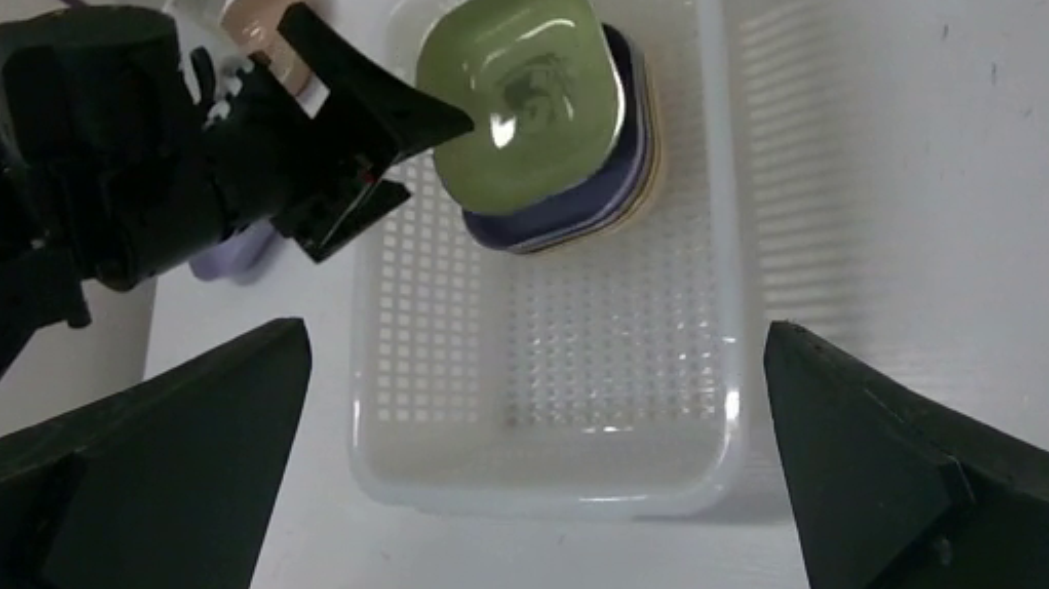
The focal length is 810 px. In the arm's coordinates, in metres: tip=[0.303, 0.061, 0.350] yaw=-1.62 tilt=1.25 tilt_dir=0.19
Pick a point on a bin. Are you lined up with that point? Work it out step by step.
Bin: pixel (547, 481)
Spot straight below the gripper: (941, 434)
Offset right in the image ~ -0.180 m
Offset up in the image ~ -0.023 m
Image right, in the arm's axes = (cos(yaw), sin(yaw)) = (cos(-1.62), sin(-1.62)) = (-0.049, -0.999)
Image up, in the arm's axes = (-sin(yaw), cos(yaw)) = (0.999, -0.049)
Move = offset right * image right + offset up * image up = -0.180 * (-0.049, -0.999) + (-0.023) * (0.999, -0.049) = (-0.014, 0.181) m
New position = tip + move = (0.303, 0.061) + (-0.014, 0.181) = (0.289, 0.242) m
Distance to move = sqrt((-0.014)**2 + 0.181**2) = 0.182 m
Lined up (within 0.02 m)? 0.182 >= 0.02, so no
